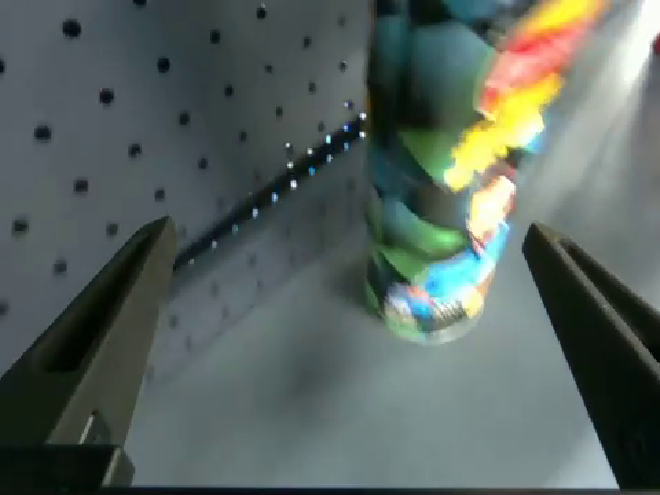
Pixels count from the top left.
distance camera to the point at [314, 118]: 0.237 metres
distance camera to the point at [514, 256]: 0.282 metres
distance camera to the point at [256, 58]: 0.190 metres
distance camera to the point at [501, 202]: 0.175 metres
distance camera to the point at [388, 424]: 0.224 metres
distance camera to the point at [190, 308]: 0.221 metres
